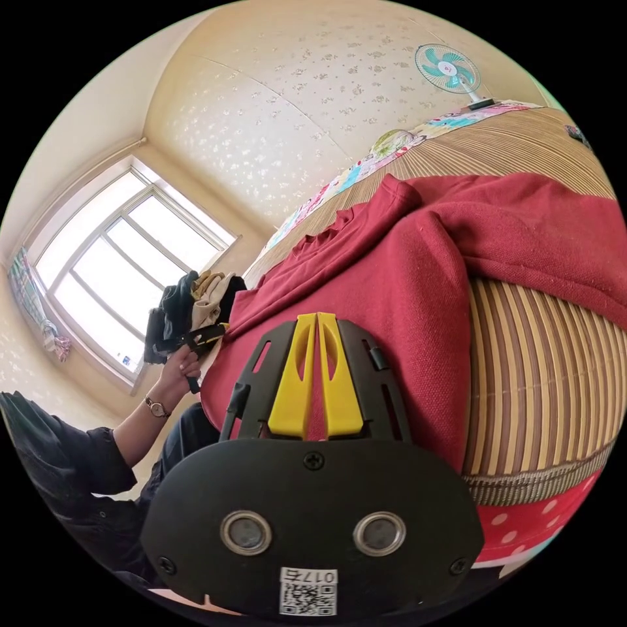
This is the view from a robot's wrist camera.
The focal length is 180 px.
Looking at this photo, what's the depth of the spot at pixel (275, 169)? I need it in m. about 1.58 m
Looking at this photo, what's the depth of the spot at pixel (245, 262)? I need it in m. about 2.24 m
Looking at this photo, what's the depth of the spot at pixel (272, 155)? I need it in m. about 1.44 m
Looking at this photo, what's the depth of the spot at pixel (204, 192)? I need it in m. about 1.97 m
Looking at this photo, what's the depth of the spot at pixel (232, 254)? I need it in m. about 2.15 m
Looking at this photo, what's the depth of the spot at pixel (275, 174)? I need it in m. about 1.64 m
Work out how far the spot at pixel (185, 212) is from the camera's viewpoint. I need it in m. about 1.88 m
